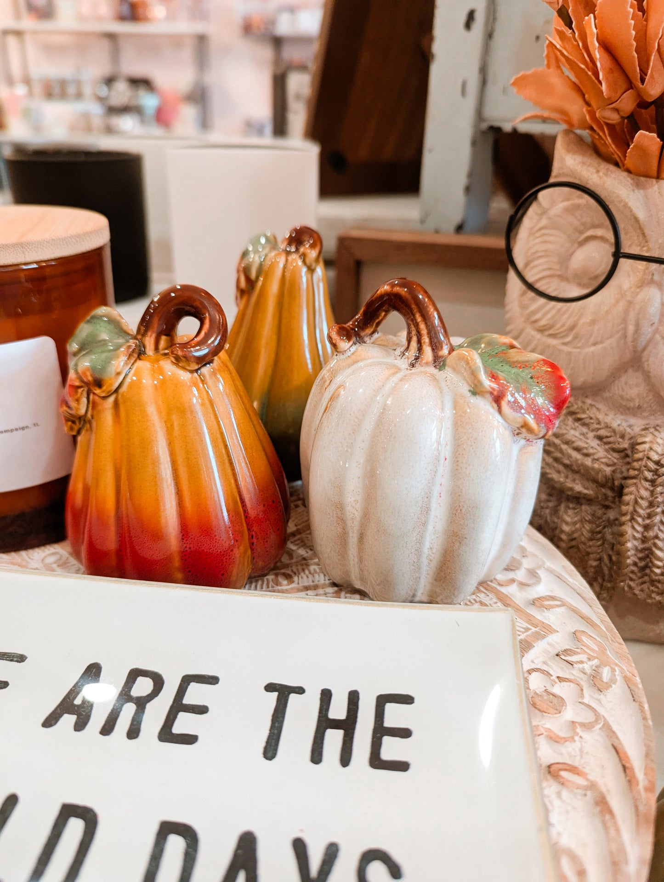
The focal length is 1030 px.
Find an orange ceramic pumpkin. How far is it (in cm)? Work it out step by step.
Pixel: (169, 452)
Edges: (111, 309), (204, 584)
Span in pixels = sqrt((204 - 111)**2 + (584 - 309)**2) = 290 px
Physical span ~ 10.5 cm
Depth = focal length * physical span / span in pixels = 1030 * 10.5 / 290 = 37.3 cm
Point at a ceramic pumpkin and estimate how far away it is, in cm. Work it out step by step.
Pixel: (422, 451)
Edges: (399, 599), (428, 294)
Span in pixels = sqrt((428 - 399)**2 + (599 - 294)**2) = 306 px
Physical span ~ 11.0 cm
Depth = focal length * physical span / span in pixels = 1030 * 11.0 / 306 = 37.0 cm
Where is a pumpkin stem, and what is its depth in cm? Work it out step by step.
Pixel: (411, 313)
Edges: (332, 326), (446, 328)
Span in pixels = sqrt((446 - 332)**2 + (328 - 326)**2) = 114 px
Physical span ~ 4.1 cm
Depth = focal length * physical span / span in pixels = 1030 * 4.1 / 114 = 37.0 cm
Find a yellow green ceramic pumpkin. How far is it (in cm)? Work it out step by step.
Pixel: (281, 332)
Edges: (288, 479), (295, 227)
Span in pixels = sqrt((295 - 288)**2 + (479 - 227)**2) = 252 px
Physical span ~ 10.8 cm
Depth = focal length * physical span / span in pixels = 1030 * 10.8 / 252 = 44.1 cm
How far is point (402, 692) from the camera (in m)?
0.332
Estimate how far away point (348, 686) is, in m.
0.334
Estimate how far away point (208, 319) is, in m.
0.369
